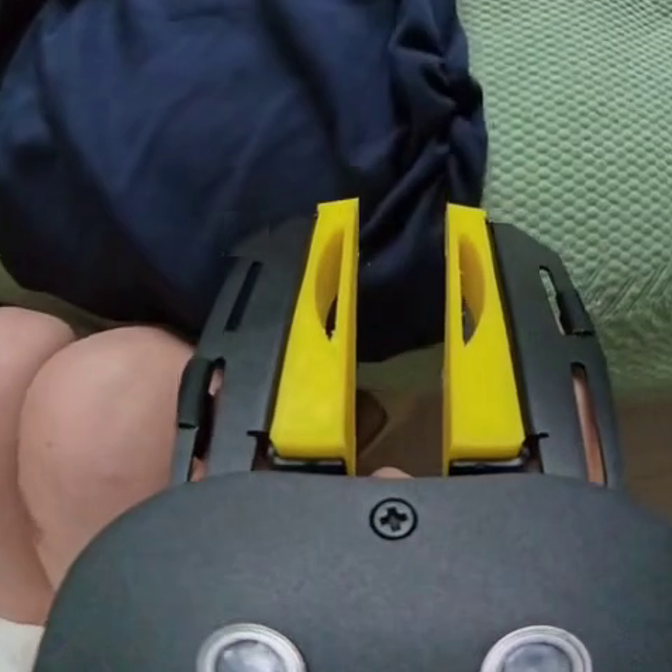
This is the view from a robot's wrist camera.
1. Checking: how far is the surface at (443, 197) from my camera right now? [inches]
About 7.5 in.
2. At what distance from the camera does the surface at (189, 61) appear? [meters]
About 0.267 m.
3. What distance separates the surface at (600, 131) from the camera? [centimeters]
About 18.1 cm.
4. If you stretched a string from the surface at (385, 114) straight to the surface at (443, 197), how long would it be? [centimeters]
About 6.7 cm.
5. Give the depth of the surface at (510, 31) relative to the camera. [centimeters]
About 19.1 cm.
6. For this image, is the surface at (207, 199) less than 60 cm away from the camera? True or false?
True.
